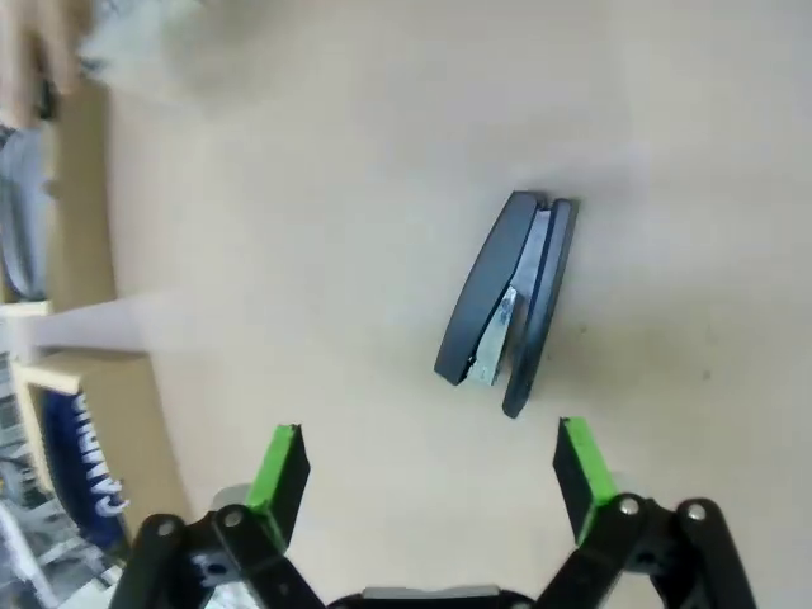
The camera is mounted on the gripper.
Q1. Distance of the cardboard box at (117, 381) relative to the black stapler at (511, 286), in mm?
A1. Roughly 368 mm.

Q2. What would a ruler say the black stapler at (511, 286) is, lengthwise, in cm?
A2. Somewhere around 10.9 cm.

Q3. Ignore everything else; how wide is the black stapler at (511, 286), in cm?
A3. It measures about 4.8 cm.

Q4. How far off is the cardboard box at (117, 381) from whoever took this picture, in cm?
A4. It's about 37.4 cm away.

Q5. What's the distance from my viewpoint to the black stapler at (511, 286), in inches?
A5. Estimated at 9.3 in.

